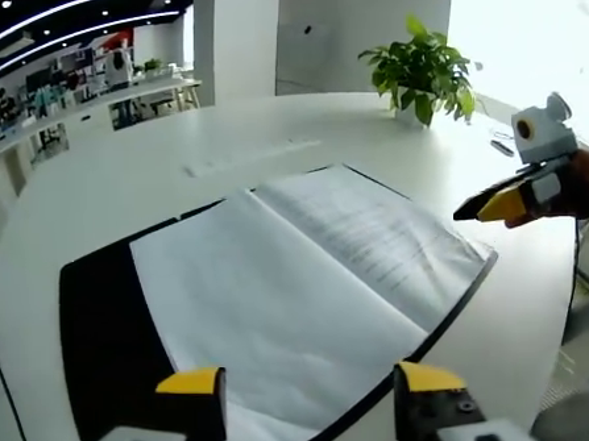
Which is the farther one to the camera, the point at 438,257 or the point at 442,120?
the point at 442,120

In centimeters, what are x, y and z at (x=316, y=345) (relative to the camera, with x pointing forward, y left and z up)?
(20.4, -1.7, -9.9)

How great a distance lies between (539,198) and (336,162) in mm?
371

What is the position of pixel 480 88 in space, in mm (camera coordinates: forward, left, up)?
(1810, -1570, 1182)

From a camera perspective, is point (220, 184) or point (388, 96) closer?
point (220, 184)

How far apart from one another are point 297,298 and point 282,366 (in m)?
0.07

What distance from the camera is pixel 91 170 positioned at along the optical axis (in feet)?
1.72

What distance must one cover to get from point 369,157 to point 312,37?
3.06m

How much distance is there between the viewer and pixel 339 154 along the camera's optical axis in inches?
21.60

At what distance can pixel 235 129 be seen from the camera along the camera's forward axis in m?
0.69

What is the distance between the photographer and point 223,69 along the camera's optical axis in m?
2.45

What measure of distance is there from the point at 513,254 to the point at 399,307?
0.23m

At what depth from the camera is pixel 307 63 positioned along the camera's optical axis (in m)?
3.03

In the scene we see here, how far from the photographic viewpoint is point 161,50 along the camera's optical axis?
549.9cm

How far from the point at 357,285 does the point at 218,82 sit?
281.0cm

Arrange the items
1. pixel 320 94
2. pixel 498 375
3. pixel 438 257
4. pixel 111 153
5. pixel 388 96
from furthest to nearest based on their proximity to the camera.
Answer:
1. pixel 388 96
2. pixel 320 94
3. pixel 111 153
4. pixel 438 257
5. pixel 498 375

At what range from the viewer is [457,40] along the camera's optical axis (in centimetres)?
177.4

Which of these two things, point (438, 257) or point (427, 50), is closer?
point (438, 257)

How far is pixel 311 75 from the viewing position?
309.5 centimetres

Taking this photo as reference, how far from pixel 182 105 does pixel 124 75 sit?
134.7 cm

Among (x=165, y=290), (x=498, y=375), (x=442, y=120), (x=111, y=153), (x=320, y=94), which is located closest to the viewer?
(x=498, y=375)

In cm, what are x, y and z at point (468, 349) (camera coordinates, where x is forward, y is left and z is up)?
(19.5, -15.7, -11.5)

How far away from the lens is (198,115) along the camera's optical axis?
0.87 m
